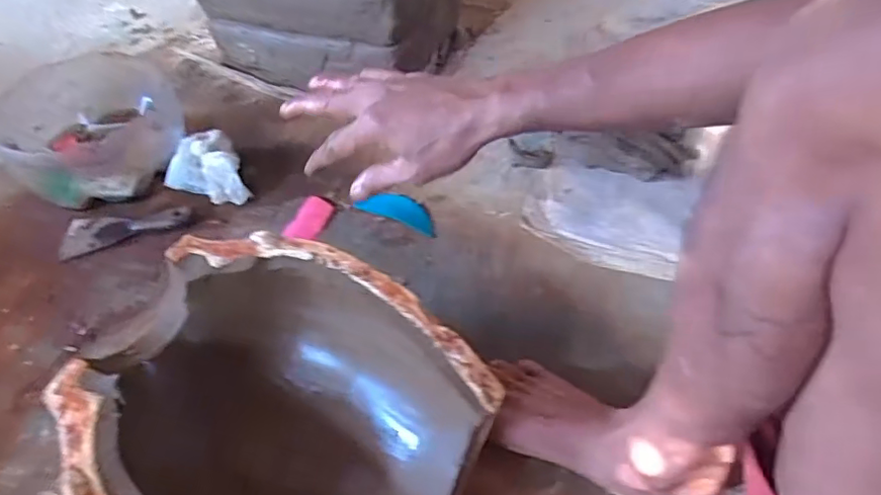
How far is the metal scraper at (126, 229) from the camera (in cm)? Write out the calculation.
Opposite edges: (58, 252), (194, 212)
Physical size ≈ 19.8 cm
Size in pixels = √((194 - 58)² + (252 - 212)²) = 142 px
Focal length ≈ 570 px
Distance from the camera = focal length · physical size / size in pixels = 570 · 19.8 / 142 = 79.5 cm
